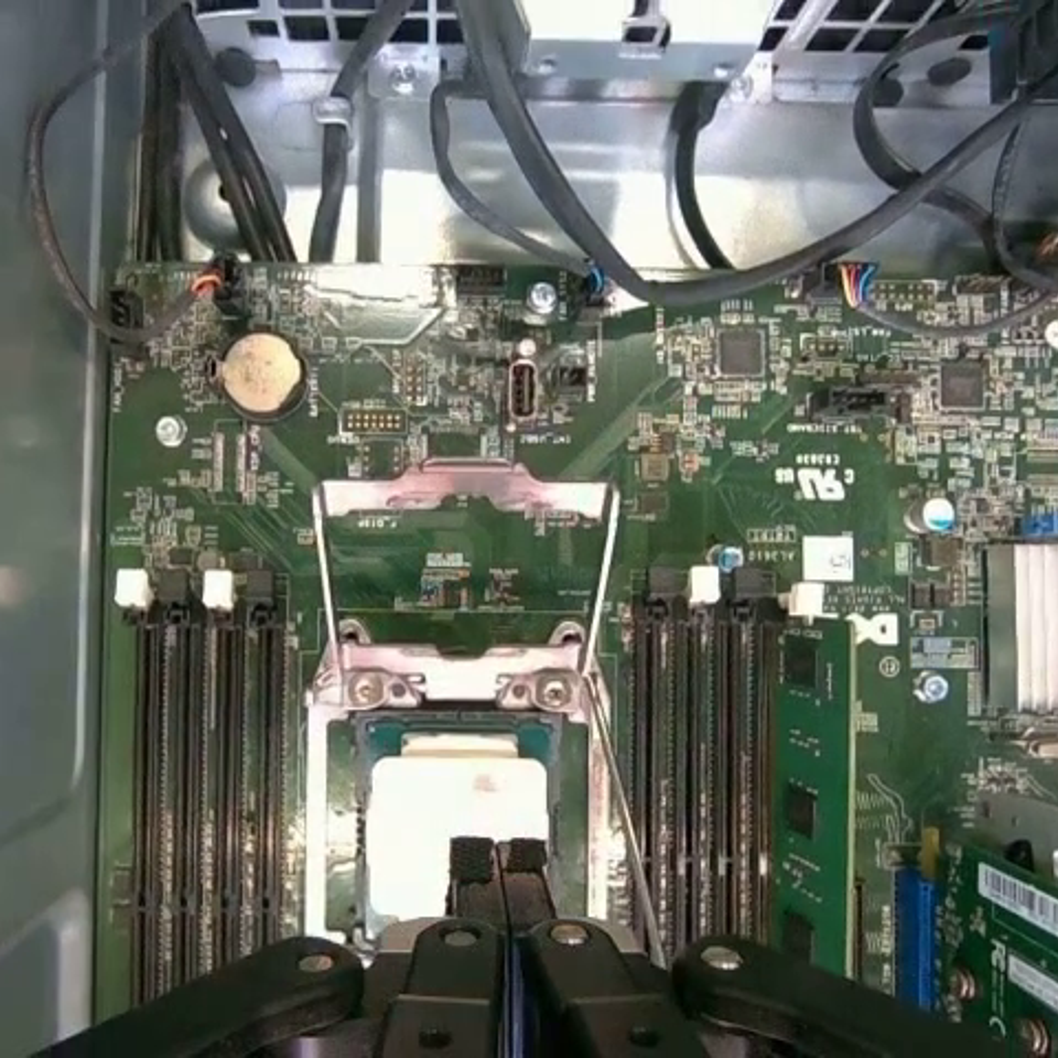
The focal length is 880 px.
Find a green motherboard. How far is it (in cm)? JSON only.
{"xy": [814, 474], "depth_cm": 22.4}
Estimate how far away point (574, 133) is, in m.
0.241
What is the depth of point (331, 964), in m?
0.104
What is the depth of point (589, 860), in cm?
21.7
